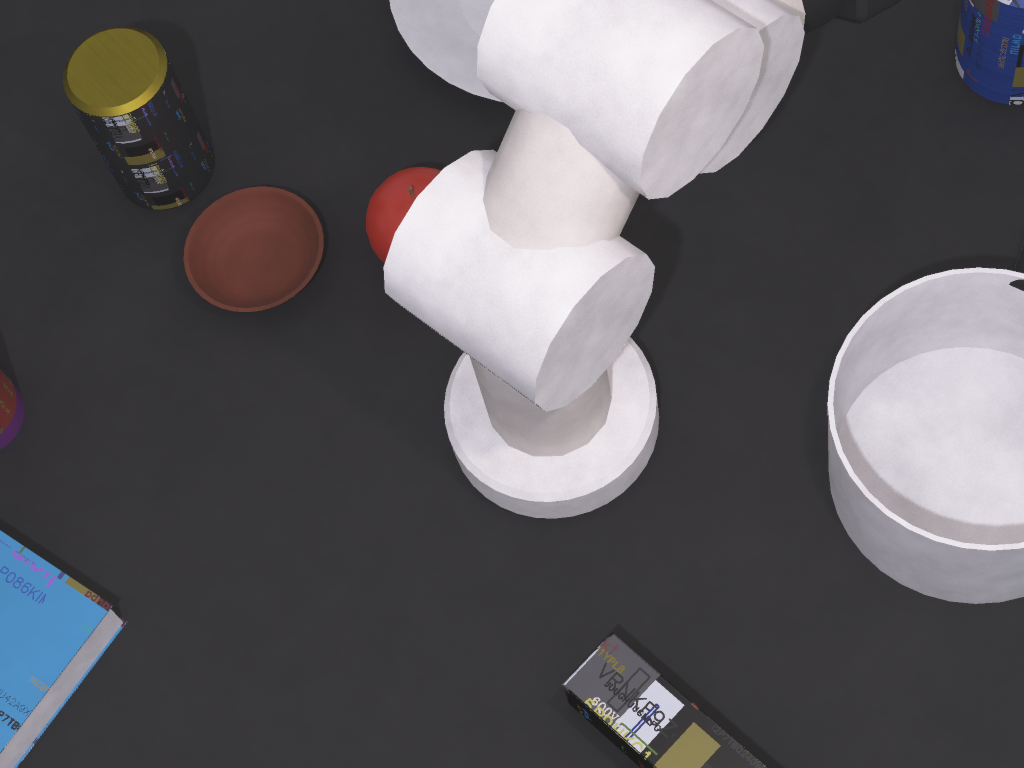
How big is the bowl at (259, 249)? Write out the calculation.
Actual size ~ 9.0 cm
Edges: (184, 249), (322, 249)
Apparent size = 322 - 184 = 138 px
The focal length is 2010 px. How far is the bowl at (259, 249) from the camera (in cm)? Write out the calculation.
Distance from the camera = focal length * actual size / apparent size = 2010 * 9.0 / 138 = 131.1 cm
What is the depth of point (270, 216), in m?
1.309
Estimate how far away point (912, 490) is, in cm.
118.1
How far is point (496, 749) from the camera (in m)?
1.149
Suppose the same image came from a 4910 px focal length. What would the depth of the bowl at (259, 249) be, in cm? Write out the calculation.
Distance from the camera = focal length * actual size / apparent size = 4910 * 9.0 / 138 = 320.2 cm
